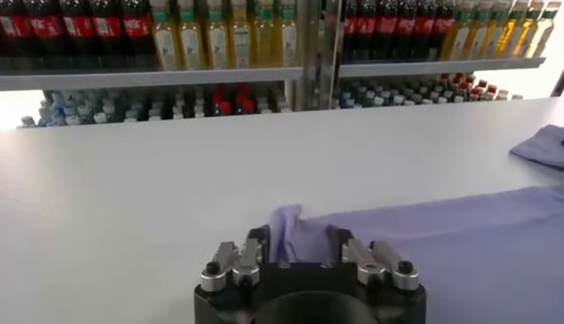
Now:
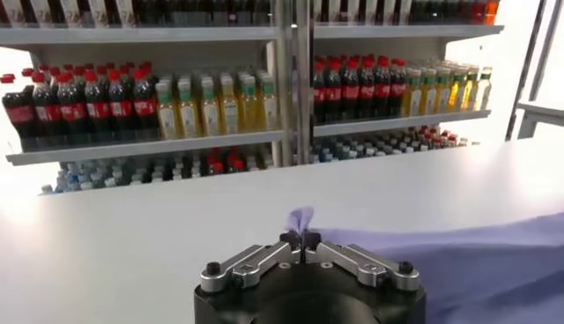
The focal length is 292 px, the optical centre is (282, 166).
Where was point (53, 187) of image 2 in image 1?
[35, 121]
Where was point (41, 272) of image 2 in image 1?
out of view
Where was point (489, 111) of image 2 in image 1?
[543, 59]
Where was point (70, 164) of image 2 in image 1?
[56, 94]
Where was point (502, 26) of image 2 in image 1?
out of view
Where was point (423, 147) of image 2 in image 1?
[458, 98]
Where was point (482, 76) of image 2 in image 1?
[545, 13]
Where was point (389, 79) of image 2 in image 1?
[435, 11]
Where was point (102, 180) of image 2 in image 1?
[91, 114]
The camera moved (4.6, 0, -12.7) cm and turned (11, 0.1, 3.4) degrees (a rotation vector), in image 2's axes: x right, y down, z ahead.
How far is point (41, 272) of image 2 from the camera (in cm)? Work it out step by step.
In image 1: out of view, so can't triangulate
Depth by eye: about 31.7 cm
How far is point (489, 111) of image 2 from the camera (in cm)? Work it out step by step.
In image 1: (543, 59)
Lens distortion: small
Corrected for the turn = (543, 59) rotated by (-11, -0.1, -3.4) degrees = (523, 105)
Parallax in x = 523 - 489 = 34 px
Pixels from centre = 523 - 282 = 241 px
Depth = (focal length * move right - pixels from centre * move ahead) / parallax = (292 * 4.6 - 241 * (-12.7)) / 34 = (1343.2 - (-3060.7)) / 34 = 4403.9 / 34 = 129.5 cm
